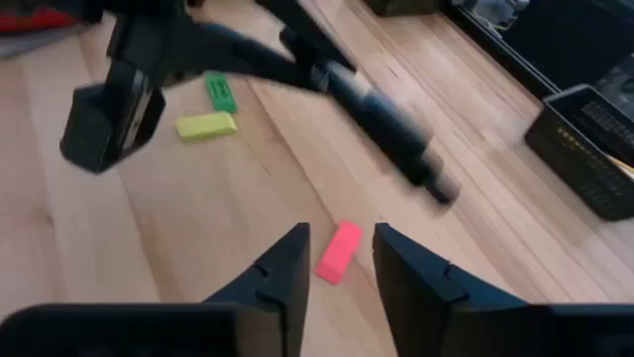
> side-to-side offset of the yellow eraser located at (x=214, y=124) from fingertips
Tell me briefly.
Approximately 3.9 inches to the left.
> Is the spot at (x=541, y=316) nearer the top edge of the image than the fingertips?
No.
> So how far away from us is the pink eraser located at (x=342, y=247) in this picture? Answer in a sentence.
The camera is 9.8 inches from the pink eraser located at (x=342, y=247).
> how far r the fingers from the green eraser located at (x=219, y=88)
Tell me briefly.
About 9.9 inches.
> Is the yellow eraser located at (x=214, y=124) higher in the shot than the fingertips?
Yes.
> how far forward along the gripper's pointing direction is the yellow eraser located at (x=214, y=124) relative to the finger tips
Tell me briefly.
7.5 inches or so.
